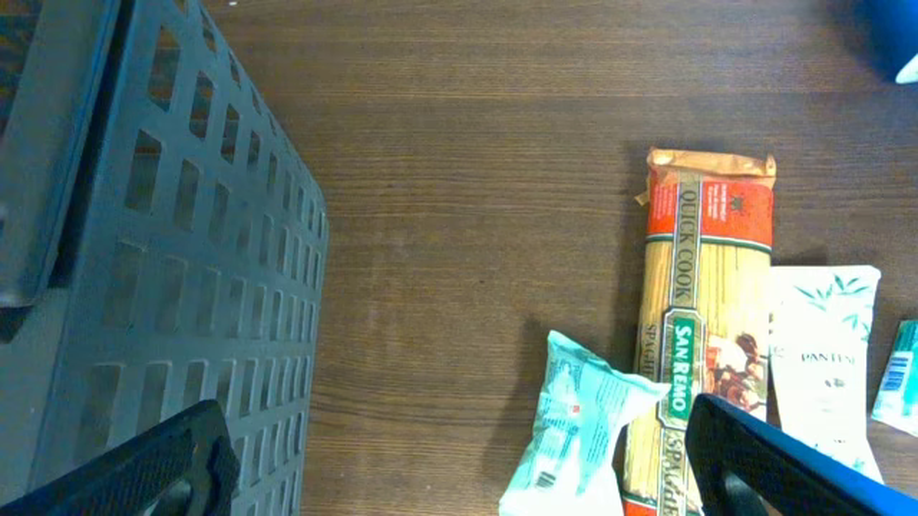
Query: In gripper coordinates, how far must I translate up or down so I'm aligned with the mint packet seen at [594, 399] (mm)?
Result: down 146
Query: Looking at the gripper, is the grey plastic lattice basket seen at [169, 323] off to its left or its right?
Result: left
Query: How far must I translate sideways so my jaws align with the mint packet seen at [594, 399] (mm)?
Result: right 88
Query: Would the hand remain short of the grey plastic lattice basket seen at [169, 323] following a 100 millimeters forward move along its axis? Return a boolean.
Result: False
